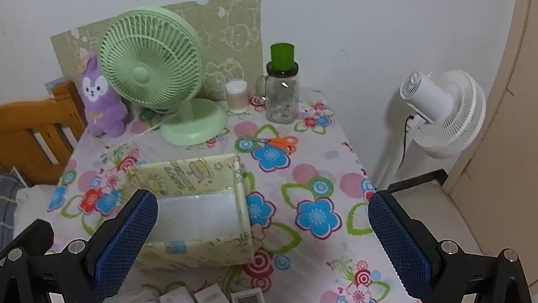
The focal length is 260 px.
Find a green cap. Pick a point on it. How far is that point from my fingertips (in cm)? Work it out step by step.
Where the fingertips would meet: pixel (264, 189), depth ≈ 12.9 cm
Green cap: pixel (281, 51), depth ≈ 51.3 cm
Ahead = object depth - fingertip depth = 51.3 - 12.9 = 38.4 cm
Right of the fingertips ≈ 3.8 cm
Down from the fingertips ≈ -17.6 cm
Distance = √(ahead² + right² + down²) = √(38.4² + 3.8² + (-17.6)²) = 42.4 cm
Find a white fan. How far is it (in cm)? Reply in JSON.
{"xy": [449, 121], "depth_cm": 59.0}
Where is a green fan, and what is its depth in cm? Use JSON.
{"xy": [150, 57], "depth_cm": 38.4}
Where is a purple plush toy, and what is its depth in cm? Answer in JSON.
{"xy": [106, 113], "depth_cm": 56.3}
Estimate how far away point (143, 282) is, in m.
0.312
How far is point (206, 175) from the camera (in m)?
0.416
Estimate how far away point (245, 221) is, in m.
0.310
